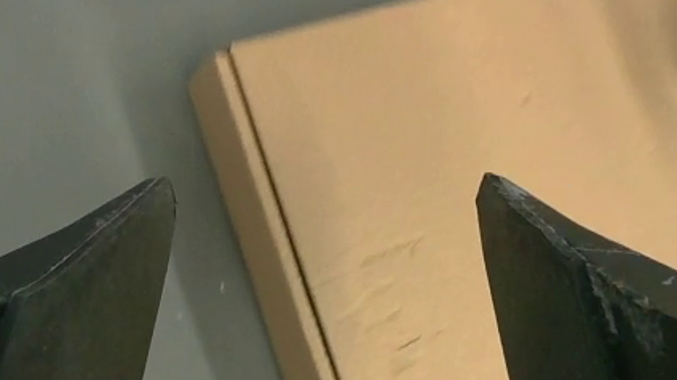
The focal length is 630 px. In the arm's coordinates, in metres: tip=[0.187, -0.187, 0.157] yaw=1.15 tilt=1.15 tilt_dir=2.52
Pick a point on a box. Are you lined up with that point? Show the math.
Box: pixel (423, 158)
Spot straight below the gripper: (198, 223)
Error right in the picture ≈ 0.078 m
Error up in the picture ≈ 0.024 m
Picture right, in the arm's axes = (cos(yaw), sin(yaw)) = (cos(1.15), sin(1.15)) = (0.408, 0.913)
Picture up, in the arm's axes = (-sin(yaw), cos(yaw)) = (-0.913, 0.408)
Move = error right × picture right + error up × picture up = 0.078 × (0.408, 0.913) + 0.024 × (-0.913, 0.408) = (0.010, 0.081) m
Goal = tip + move = (0.187, -0.187) + (0.010, 0.081) = (0.197, -0.106) m
Length of the move = √(0.010² + 0.081²) = 0.082 m
Lined up (within 0.02 m)? 0.082 ≥ 0.02, so no
